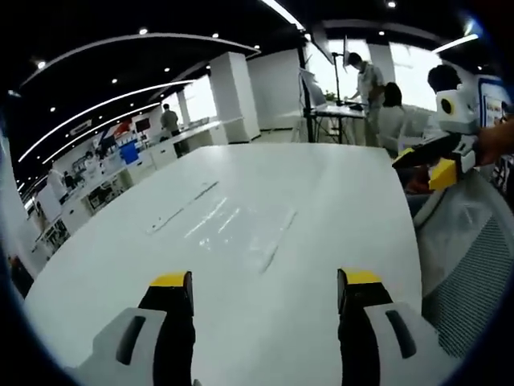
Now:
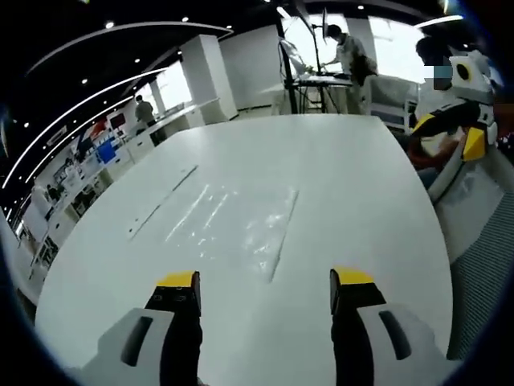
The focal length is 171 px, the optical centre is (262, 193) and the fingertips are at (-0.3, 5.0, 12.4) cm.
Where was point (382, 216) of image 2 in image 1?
[365, 235]
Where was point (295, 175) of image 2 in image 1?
[300, 198]
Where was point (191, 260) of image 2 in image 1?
[198, 260]
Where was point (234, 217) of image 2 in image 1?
[243, 227]
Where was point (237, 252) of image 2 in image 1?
[240, 254]
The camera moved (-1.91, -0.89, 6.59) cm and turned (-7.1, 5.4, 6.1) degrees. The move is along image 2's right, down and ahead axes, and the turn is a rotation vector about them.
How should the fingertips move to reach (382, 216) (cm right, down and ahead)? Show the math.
Same point in image 1: (365, 235)
Lens distortion: too large to triangulate
Estimated depth: about 21.1 cm
Right of the camera: about 18.3 cm
Down from the camera: about 3.5 cm
From the fingertips = (right, down, depth) - fingertips = (18.3, 3.5, 21.1) - (-0.3, 5.0, 12.4) = (18.6, -1.5, 8.7) cm
Between the fingers? no
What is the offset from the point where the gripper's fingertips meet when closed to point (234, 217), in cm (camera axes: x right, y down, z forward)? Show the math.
Same point in image 1: (243, 227)
Lens distortion: too large to triangulate
Estimated depth: about 28.4 cm
Right of the camera = (x - centre x) * depth / focal length = (234 - 262) * 28.4 / 171 = -4.7 cm
Down from the camera = (y - centre y) * depth / focal length = (217 - 193) * 28.4 / 171 = 4.0 cm
From the fingertips = (right, down, depth) - fingertips = (-4.7, 4.0, 28.4) - (-0.3, 5.0, 12.4) = (-4.4, -1.0, 16.0) cm
Between the fingers? no
